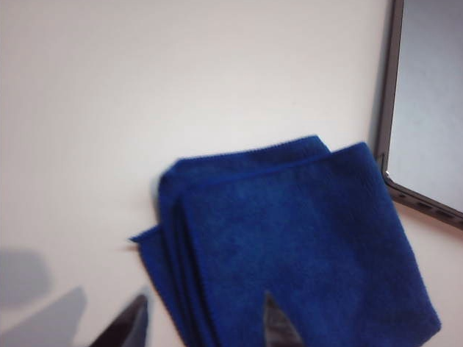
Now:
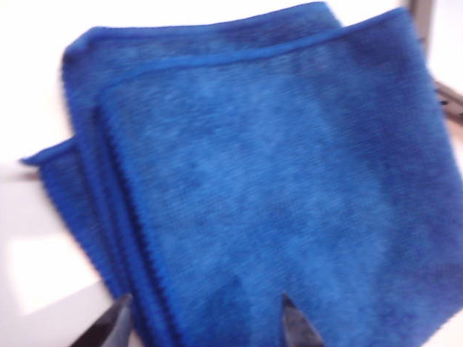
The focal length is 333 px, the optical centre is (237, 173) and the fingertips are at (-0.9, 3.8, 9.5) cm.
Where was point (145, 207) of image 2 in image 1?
[204, 267]
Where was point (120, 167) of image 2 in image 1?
[190, 242]
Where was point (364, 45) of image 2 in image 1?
[340, 163]
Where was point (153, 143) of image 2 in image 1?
[210, 227]
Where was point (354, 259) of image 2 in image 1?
[338, 306]
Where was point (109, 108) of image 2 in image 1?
[185, 207]
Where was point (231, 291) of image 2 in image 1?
[255, 324]
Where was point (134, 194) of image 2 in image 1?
[198, 259]
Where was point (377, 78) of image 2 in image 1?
[349, 183]
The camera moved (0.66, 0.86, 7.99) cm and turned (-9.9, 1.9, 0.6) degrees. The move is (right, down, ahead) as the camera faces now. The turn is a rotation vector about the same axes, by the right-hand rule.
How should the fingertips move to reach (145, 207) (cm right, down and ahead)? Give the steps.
Same point in image 1: (204, 267)
Lens distortion: small
Without the rotation = (204, 267) rotated by (9.9, -1.9, -0.6) degrees = (195, 208)
Disparity in x = 195 - 145 = 50 px
Pixels from centre = 195 - 237 = -42 px
Depth = (focal length * move right - pixels from centre * move ahead) / disparity = (333 * 0.66 - (-42) * 7.99) / 50 = (219.78 - (-335.58)) / 50 = 555.36 / 50 = 11.1 cm
Right of the camera = (x - centre x) * depth / focal length = (145 - 237) * 11.1 / 333 = -3.1 cm
Down from the camera = (y - centre y) * depth / focal length = (207 - 173) * 11.1 / 333 = 1.1 cm
Offset = (right, down, depth) - fingertips = (-3.1, 1.1, 11.1) - (-0.9, 3.8, 9.5) = (-2.2, -2.7, 1.6) cm
Between the fingers? no
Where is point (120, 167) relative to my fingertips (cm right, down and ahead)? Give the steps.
Same point in image 1: (190, 242)
Lens distortion: small
Without the rotation = (190, 242) rotated by (9.9, -1.9, -0.6) degrees = (180, 184)
Disparity in x = 180 - 120 = 60 px
Pixels from centre = 180 - 237 = -57 px
Depth = (focal length * move right - pixels from centre * move ahead) / disparity = (333 * 0.66 - (-57) * 7.99) / 60 = (219.78 - (-455.43)) / 60 = 675.21 / 60 = 11.3 cm
Right of the camera = (x - centre x) * depth / focal length = (120 - 237) * 11.3 / 333 = -4.0 cm
Down from the camera = (y - centre y) * depth / focal length = (167 - 173) * 11.3 / 333 = -0.2 cm
Offset = (right, down, depth) - fingertips = (-4.0, -0.2, 11.3) - (-0.9, 3.8, 9.5) = (-3.1, -4.0, 1.8) cm
Between the fingers? no
